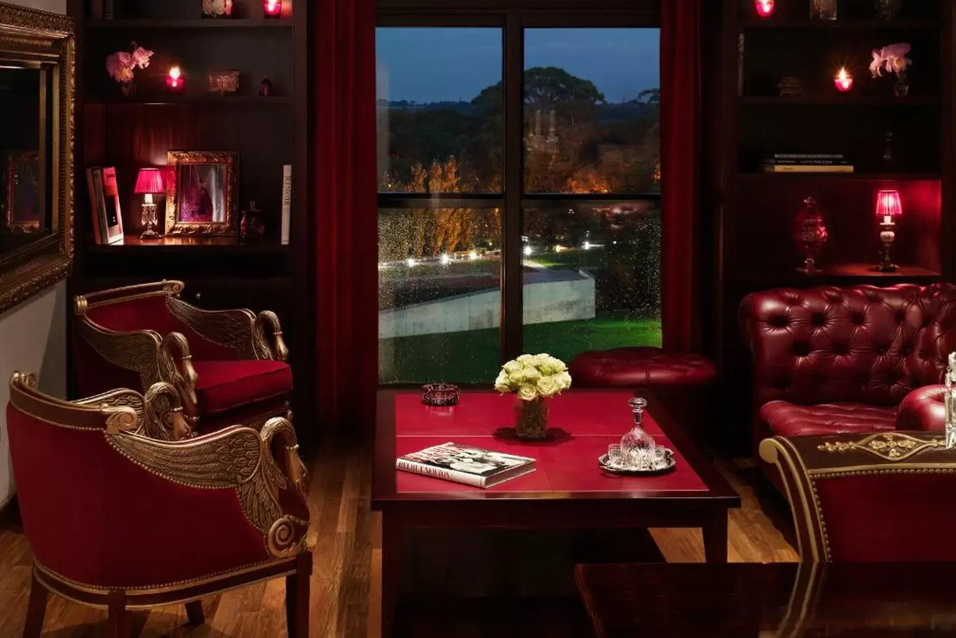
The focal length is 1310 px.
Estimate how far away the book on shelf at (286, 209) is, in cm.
591.0
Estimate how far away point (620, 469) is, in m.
3.78
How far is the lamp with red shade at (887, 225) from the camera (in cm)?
594.9
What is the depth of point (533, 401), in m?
4.15
